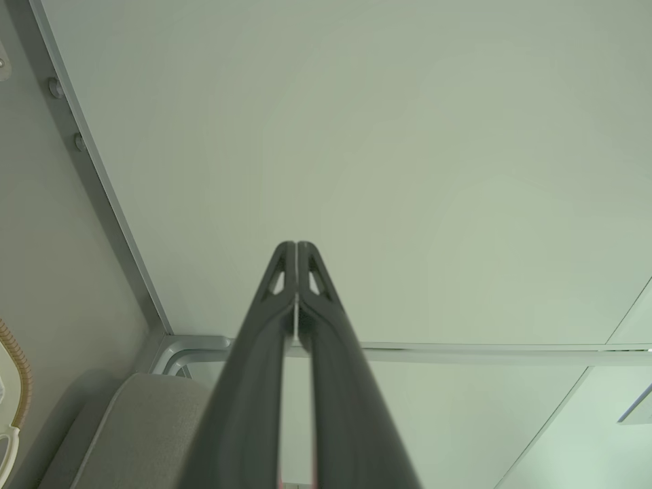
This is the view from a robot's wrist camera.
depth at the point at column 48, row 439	0.533 m
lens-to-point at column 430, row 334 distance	0.862 m
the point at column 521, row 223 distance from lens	0.652 m
